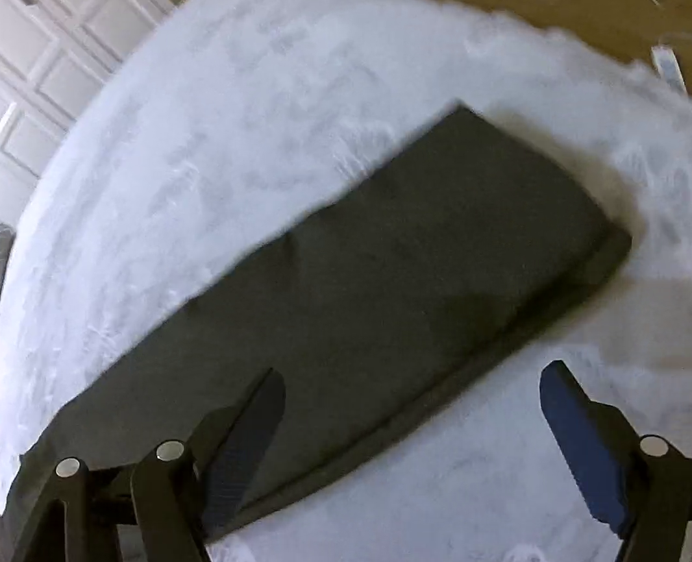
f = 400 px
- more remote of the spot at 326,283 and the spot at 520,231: The spot at 326,283.
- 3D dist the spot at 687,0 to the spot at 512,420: 119.0 cm.
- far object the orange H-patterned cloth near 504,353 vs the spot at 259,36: Not visible.
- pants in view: True.
